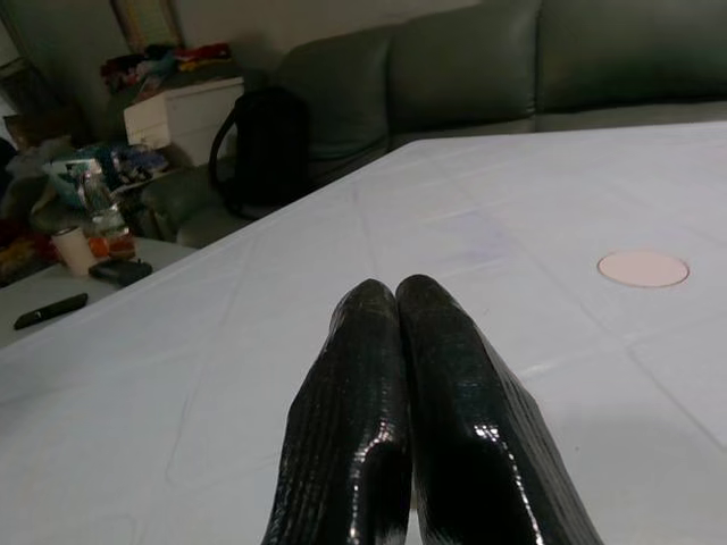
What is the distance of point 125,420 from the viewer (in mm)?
241

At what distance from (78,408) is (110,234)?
1.309 metres

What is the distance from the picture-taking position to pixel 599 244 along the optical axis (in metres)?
0.321

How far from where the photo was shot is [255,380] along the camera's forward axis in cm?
25.2

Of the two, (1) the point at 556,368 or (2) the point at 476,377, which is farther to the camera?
(1) the point at 556,368

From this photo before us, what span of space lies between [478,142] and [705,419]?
1.791 feet

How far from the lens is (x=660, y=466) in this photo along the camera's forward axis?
0.545 ft

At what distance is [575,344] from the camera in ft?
0.767

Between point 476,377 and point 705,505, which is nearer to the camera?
point 476,377

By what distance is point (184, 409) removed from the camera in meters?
0.241

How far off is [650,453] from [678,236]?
7.79 inches

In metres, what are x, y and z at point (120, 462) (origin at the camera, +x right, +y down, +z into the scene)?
(-0.114, 0.092, 0.215)

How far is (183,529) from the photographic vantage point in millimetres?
176

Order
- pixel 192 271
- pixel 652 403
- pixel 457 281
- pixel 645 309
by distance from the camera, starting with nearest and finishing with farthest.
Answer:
pixel 652 403, pixel 645 309, pixel 457 281, pixel 192 271

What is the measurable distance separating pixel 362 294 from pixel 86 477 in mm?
200

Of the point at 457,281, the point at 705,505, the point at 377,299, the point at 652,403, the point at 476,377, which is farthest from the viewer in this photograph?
the point at 457,281

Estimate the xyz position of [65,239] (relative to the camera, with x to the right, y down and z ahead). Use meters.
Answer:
(-0.838, -0.078, 1.287)

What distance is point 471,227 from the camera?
38.9cm

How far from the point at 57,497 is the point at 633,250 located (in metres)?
0.349

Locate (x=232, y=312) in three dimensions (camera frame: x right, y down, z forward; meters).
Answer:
(-0.094, 0.033, 0.327)

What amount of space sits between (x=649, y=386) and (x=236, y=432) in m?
0.187

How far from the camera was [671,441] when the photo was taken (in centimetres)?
17.4

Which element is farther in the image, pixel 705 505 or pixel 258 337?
pixel 258 337
